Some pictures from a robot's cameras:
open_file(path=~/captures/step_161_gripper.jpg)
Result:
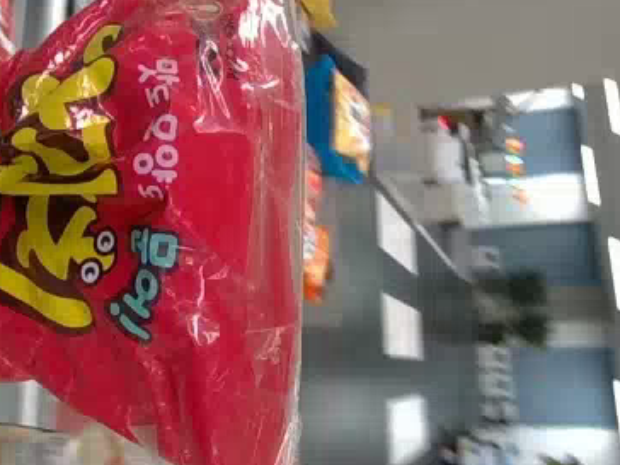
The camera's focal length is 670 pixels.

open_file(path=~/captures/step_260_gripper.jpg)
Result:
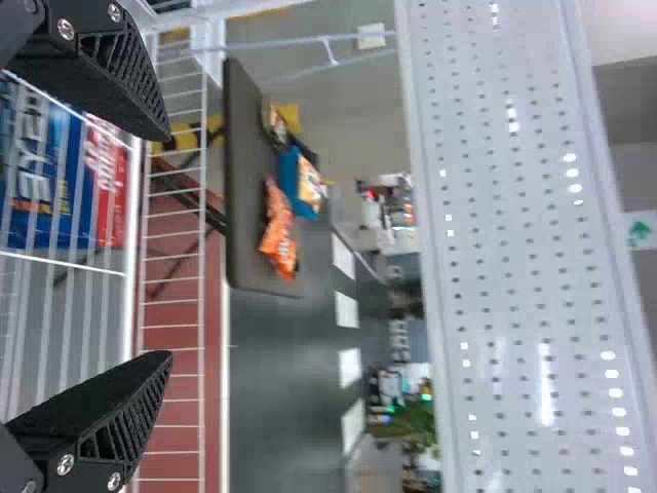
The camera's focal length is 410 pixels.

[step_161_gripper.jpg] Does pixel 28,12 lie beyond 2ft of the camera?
No.
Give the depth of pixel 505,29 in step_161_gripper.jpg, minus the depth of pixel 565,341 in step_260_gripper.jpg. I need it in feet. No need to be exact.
5ft.
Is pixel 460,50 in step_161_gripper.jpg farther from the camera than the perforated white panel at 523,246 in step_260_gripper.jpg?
Yes.
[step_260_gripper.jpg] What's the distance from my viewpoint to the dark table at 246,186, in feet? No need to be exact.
4ft.
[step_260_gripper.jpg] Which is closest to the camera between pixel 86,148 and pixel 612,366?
Pixel 612,366.
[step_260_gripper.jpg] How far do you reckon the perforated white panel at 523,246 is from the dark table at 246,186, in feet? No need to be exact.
3ft.
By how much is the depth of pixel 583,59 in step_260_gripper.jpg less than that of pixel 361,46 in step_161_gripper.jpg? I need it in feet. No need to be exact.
5ft.
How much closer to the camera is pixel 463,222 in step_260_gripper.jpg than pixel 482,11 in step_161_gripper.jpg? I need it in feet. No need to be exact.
4ft.
